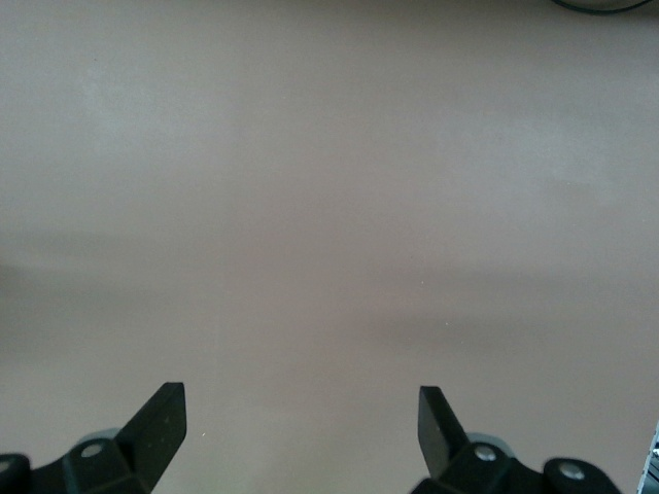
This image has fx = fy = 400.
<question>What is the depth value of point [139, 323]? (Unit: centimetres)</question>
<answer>59.8 centimetres</answer>
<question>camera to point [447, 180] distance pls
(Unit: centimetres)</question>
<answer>58.5 centimetres</answer>
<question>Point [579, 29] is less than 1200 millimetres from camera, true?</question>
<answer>Yep</answer>
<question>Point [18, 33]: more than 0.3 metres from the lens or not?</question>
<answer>Yep</answer>
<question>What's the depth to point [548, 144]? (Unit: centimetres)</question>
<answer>58.3 centimetres</answer>
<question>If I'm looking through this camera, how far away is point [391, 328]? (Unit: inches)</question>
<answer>24.5 inches</answer>
